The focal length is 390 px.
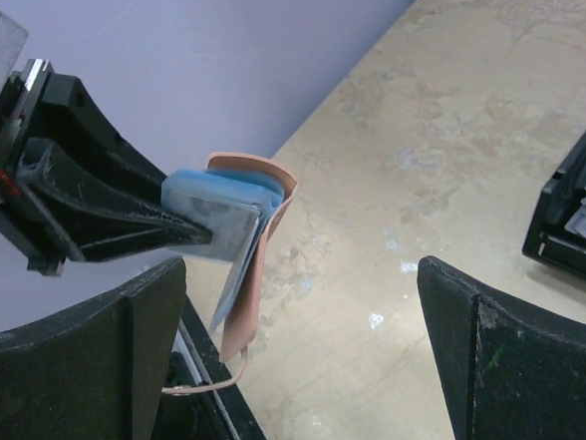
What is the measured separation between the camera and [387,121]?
1.838ft

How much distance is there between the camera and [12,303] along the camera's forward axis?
0.60 m

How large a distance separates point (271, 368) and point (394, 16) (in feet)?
2.07

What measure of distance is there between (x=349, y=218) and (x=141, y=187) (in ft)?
1.06

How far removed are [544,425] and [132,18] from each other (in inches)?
22.80

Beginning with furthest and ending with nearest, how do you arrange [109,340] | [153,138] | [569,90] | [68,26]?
[153,138] → [68,26] → [569,90] → [109,340]

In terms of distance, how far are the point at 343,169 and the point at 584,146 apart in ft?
0.99

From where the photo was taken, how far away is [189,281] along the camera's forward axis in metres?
0.63

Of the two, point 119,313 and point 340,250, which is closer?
point 119,313

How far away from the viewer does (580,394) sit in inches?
2.40

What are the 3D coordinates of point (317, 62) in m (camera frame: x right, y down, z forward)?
(0.042, -0.267, 0.665)

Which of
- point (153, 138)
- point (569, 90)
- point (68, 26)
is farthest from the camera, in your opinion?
point (153, 138)

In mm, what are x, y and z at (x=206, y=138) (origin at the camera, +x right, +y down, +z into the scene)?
(-138, -131, 632)

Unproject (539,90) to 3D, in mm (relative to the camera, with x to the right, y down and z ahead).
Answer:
(291, -153, 450)

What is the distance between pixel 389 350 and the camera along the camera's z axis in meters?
0.40

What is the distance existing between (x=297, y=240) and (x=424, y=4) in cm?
45.4

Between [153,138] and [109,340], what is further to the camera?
[153,138]

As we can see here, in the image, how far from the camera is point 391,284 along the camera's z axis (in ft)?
1.43

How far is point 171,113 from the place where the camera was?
58.5 centimetres

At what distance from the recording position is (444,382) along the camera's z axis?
0.399 ft

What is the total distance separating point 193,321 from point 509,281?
1.399 ft

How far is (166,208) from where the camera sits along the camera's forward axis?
24.1 cm

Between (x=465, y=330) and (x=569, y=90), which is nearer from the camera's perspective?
(x=465, y=330)
